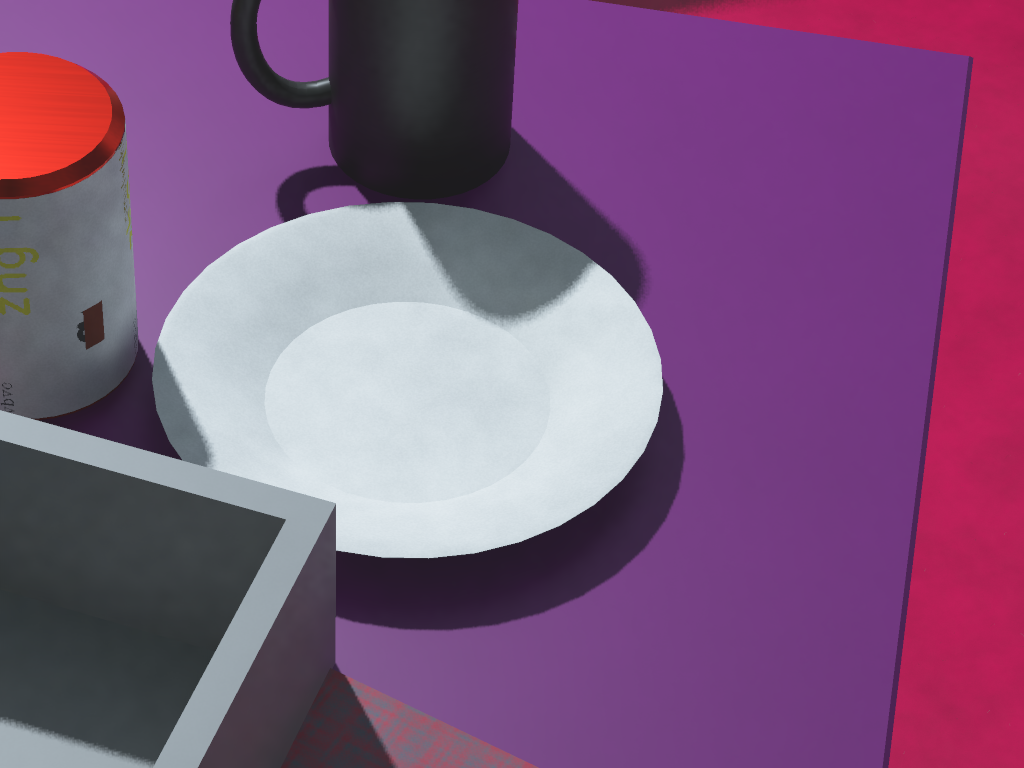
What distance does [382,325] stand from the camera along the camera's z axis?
3.558 ft

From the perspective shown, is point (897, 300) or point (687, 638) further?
point (897, 300)

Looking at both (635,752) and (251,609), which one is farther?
(635,752)

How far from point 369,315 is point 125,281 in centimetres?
9.8

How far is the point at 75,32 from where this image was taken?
1.204 meters

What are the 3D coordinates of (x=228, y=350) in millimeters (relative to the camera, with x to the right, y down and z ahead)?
(-100, -12, 1062)

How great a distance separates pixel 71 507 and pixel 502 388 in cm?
18.2

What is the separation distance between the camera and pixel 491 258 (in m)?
1.099

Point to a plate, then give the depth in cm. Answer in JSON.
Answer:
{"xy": [412, 375], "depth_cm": 106.7}

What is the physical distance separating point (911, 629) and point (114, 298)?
116.3 centimetres

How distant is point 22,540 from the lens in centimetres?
96.7

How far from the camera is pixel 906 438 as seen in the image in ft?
3.480

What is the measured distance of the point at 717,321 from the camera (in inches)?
43.29

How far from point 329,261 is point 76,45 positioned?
173 millimetres

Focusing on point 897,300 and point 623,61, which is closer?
point 897,300

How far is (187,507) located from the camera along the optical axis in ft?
3.049

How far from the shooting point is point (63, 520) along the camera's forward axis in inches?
37.54

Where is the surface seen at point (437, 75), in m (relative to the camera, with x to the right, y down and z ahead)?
(-0.027, -0.112, 1.099)
